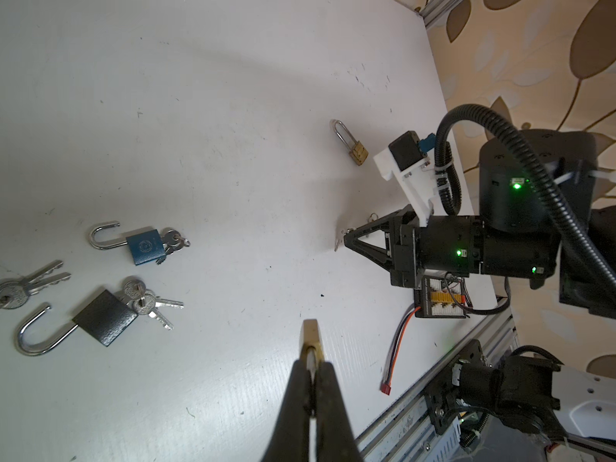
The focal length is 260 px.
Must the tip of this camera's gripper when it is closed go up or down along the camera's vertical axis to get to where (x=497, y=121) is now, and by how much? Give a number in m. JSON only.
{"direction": "up", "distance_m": 0.119}

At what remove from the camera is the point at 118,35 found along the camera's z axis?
0.842 ft

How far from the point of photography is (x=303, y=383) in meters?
0.080

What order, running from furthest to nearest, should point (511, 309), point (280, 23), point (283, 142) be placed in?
1. point (511, 309)
2. point (280, 23)
3. point (283, 142)

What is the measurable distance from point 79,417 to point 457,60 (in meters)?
0.915

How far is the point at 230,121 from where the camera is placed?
30.6 centimetres

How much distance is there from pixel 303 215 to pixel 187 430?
23.6 cm

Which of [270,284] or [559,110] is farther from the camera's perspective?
[559,110]

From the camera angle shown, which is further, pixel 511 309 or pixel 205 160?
pixel 511 309

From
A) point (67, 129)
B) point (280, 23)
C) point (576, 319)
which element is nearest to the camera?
point (67, 129)

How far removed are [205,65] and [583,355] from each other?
885 millimetres

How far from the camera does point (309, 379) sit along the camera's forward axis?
3.29 inches

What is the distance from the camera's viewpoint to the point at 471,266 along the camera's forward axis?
0.810ft

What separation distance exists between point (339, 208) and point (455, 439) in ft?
1.365

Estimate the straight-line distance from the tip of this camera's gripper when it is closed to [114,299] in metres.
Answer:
0.195

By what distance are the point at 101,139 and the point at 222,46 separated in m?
0.178

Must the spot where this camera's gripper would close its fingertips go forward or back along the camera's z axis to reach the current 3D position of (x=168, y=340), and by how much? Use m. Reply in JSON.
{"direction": "forward", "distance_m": 0.141}

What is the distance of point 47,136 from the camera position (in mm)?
215

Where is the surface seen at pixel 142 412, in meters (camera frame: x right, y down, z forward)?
(-0.137, 0.141, 0.217)

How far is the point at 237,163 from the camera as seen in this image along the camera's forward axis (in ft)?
0.991

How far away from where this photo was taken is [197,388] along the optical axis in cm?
24.1

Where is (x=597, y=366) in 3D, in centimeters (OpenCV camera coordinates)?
(62.3, 27.3, 53.4)

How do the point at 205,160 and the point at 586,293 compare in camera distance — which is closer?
the point at 586,293

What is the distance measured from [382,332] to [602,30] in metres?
0.666

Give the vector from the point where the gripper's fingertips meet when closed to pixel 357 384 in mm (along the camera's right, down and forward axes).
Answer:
(64, 139, 246)

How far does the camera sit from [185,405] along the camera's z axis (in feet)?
0.767

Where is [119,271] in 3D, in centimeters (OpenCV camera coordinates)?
(-16.1, 3.2, 22.5)
